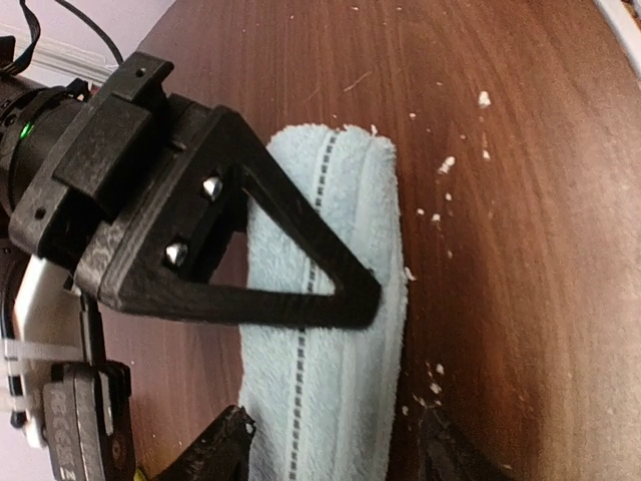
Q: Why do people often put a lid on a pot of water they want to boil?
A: The lid traps heat, so the water boils sooner.
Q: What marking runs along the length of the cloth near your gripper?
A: A dark, dashed line runs along its length.
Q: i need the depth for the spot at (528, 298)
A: Roughly 10.4 centimeters.
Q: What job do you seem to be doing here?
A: Wiping crumbs off a table
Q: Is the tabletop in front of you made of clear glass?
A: No, it's brown and looks like wood
